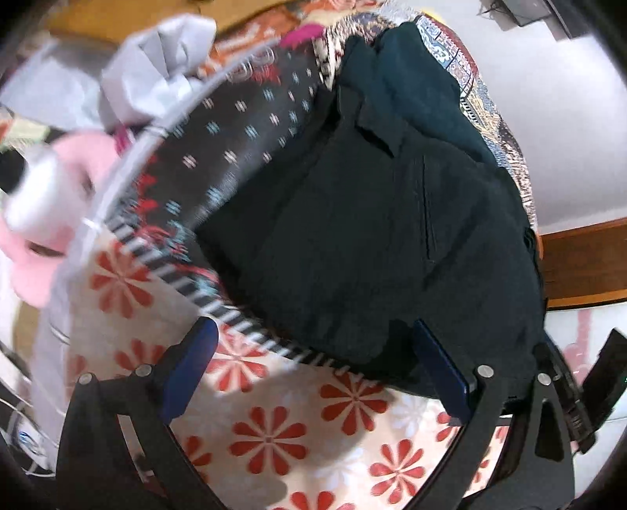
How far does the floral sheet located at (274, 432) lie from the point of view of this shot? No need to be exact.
4 inches
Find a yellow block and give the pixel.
No yellow block visible
